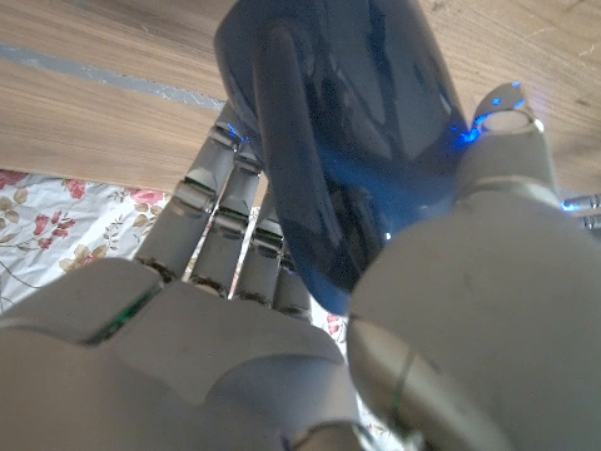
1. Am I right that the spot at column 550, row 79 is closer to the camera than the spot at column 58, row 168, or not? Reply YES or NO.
YES.
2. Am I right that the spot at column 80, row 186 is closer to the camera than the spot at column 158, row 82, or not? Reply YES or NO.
NO.
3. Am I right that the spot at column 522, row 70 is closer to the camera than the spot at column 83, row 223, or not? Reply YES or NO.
YES.
